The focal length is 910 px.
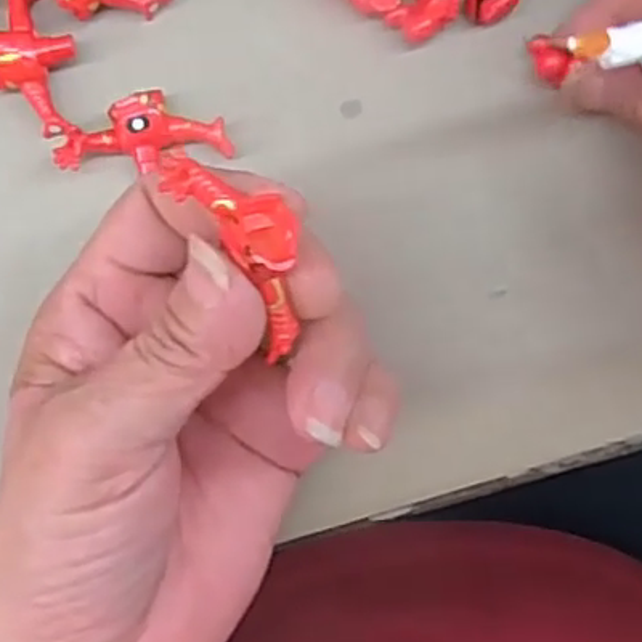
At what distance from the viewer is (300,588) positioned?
317 mm

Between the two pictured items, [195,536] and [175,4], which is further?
[175,4]

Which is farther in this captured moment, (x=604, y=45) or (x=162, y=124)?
(x=162, y=124)

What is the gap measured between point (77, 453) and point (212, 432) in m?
0.048

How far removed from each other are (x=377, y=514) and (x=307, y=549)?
6.9 cm

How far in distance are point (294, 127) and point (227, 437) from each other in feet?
0.313

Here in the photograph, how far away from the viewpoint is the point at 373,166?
0.271m

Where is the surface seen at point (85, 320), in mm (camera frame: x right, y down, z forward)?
(-56, 0, 211)

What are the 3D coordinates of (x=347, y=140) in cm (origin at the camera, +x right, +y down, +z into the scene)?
(0.8, -5.4, 27.0)

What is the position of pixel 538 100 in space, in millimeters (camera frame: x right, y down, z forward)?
(63, -65, 272)

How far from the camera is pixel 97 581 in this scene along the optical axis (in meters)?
0.195

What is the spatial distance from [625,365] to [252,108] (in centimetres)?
13.2

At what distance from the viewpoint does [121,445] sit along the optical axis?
0.623 feet

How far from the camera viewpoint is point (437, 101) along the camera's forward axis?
272 mm

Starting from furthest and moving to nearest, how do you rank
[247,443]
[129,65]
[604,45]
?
[129,65] → [247,443] → [604,45]

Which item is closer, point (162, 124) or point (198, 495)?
point (198, 495)

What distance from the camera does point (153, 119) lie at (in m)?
0.253

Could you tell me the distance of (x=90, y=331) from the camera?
210 millimetres

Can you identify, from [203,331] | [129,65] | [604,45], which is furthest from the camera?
[129,65]

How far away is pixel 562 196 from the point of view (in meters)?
0.271

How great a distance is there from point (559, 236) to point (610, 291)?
2.1 cm

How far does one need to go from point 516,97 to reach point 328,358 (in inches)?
4.46

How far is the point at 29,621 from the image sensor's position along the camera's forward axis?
7.94 inches
